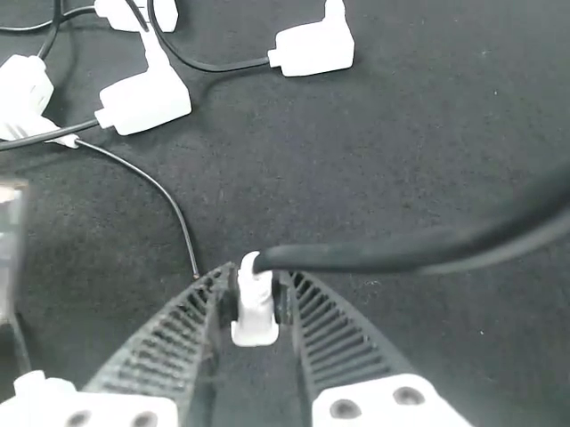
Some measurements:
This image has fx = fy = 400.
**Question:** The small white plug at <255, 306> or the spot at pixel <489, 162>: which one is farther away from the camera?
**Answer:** the spot at pixel <489, 162>

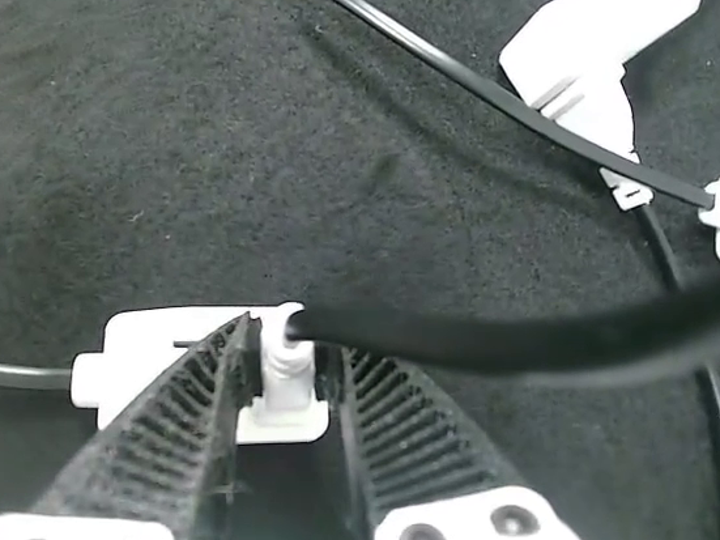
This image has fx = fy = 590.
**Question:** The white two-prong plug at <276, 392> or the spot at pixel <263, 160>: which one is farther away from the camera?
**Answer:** the spot at pixel <263, 160>

